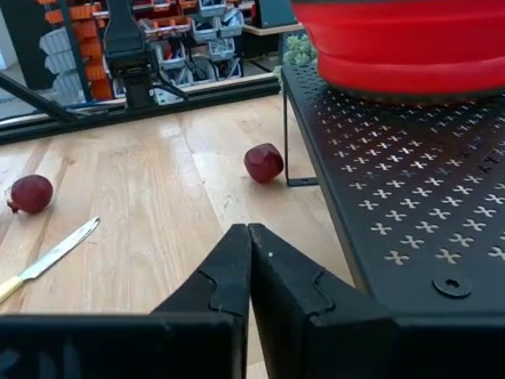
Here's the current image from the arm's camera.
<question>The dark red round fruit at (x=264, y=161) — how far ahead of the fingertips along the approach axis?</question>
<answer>30.8 centimetres</answer>
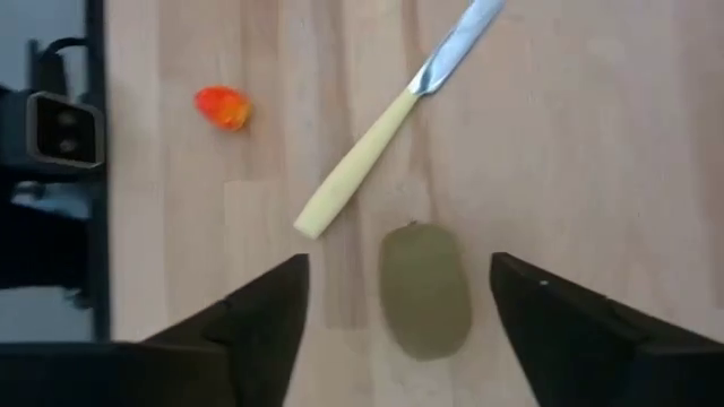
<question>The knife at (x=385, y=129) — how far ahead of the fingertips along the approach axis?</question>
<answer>12.7 centimetres</answer>
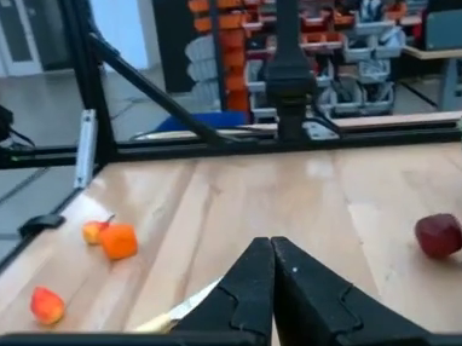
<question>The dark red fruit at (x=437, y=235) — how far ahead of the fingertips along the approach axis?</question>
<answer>24.9 centimetres</answer>
